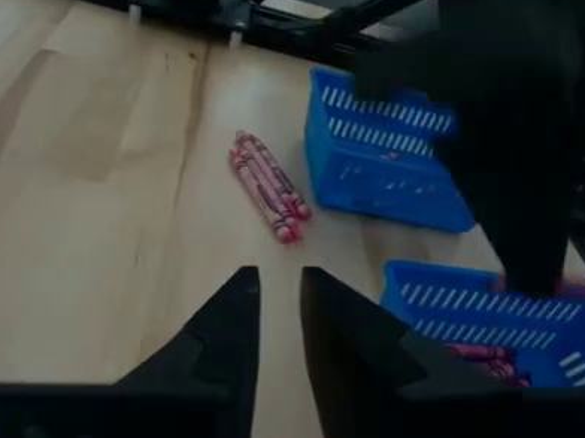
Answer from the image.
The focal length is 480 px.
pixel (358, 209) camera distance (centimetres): 36
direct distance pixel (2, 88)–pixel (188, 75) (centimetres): 16
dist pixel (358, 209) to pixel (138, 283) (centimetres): 17
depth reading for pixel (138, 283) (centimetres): 26
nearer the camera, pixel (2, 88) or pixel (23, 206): pixel (23, 206)
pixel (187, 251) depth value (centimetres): 29
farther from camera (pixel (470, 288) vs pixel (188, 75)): pixel (188, 75)
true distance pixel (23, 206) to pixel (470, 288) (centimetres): 26
